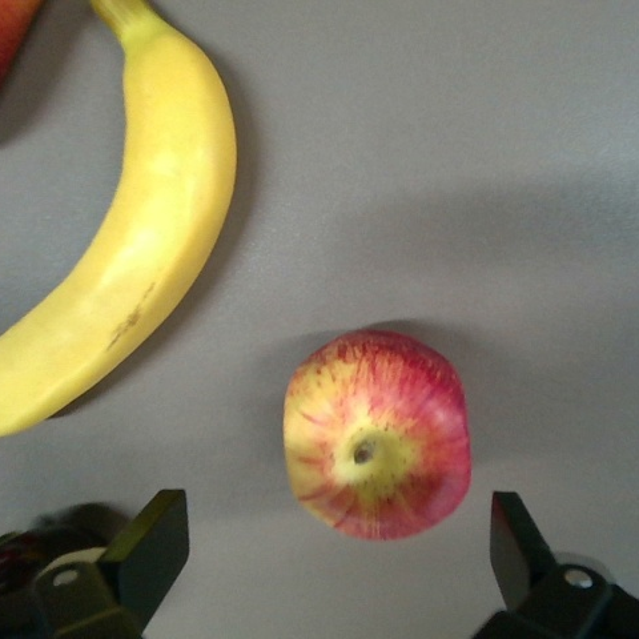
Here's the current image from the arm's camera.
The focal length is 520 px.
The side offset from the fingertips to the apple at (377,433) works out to 1.2 centimetres right.
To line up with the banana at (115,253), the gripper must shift left.
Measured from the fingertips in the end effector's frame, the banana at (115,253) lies 8.1 centimetres left, 8.6 centimetres up and 2.5 centimetres forward.
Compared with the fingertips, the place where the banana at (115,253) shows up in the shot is higher.
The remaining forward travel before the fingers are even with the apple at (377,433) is 0.5 centimetres.
